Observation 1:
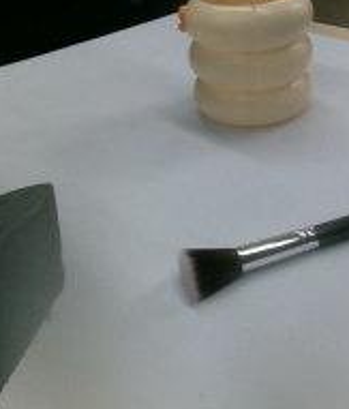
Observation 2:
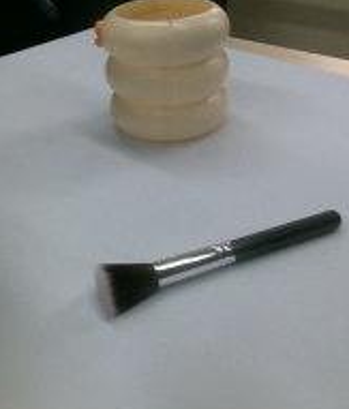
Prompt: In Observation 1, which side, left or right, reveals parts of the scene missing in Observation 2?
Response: Left

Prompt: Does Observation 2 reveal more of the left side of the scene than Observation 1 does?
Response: No

